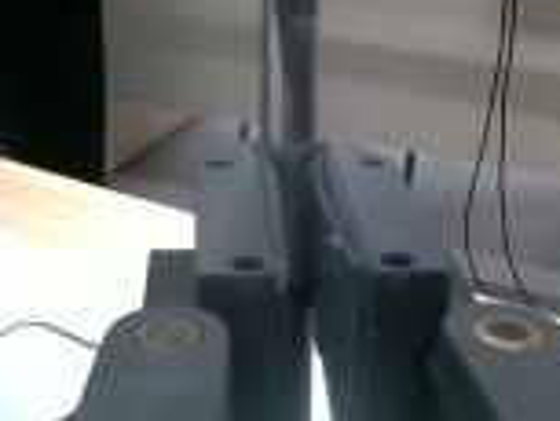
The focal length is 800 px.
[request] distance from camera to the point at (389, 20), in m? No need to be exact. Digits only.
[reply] 1.44
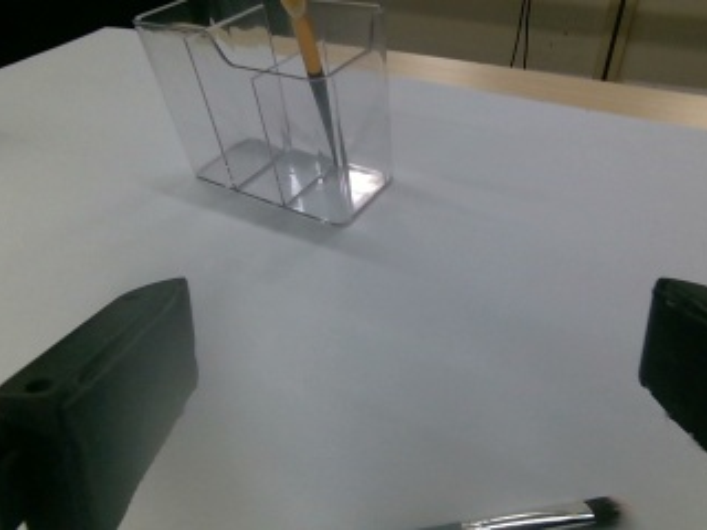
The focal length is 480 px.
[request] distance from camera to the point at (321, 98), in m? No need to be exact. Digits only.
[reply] 0.22
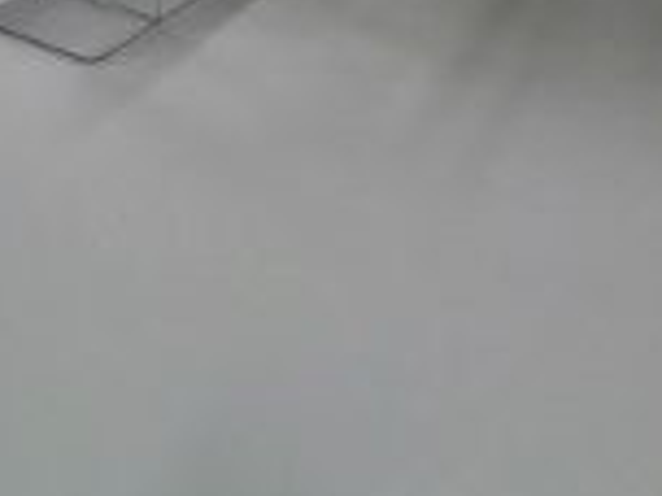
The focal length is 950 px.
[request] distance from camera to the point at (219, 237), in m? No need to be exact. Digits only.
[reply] 0.27
